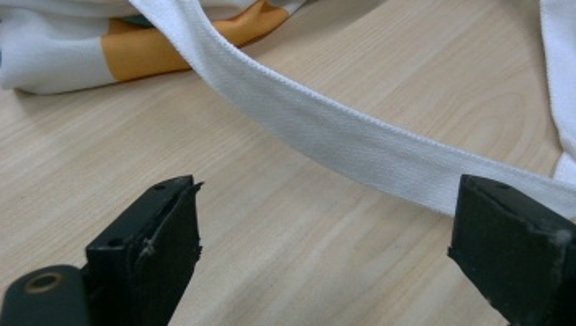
Find the distance between pixel (118, 171) and pixel (274, 85). Measure in cm.
about 8.5cm
Find the distance between pixel (247, 185) and pixel (0, 246). Measure in cm.
about 10.1cm
Find the distance between pixel (545, 142) and pixel (194, 251). Measure in cm.
about 16.4cm
Which is the more faraway one, pixel (175, 209) or pixel (118, 171)?
pixel (118, 171)
please estimate depth for pixel (274, 85)
Measure in cm.
about 12.7cm
Let me know the depth of pixel (247, 185). Measure in cm.
about 15.4cm
What's the depth to pixel (194, 251)? Measure in cm.
about 9.5cm
Give me the depth of pixel (545, 142). Measure in cm.
about 16.2cm
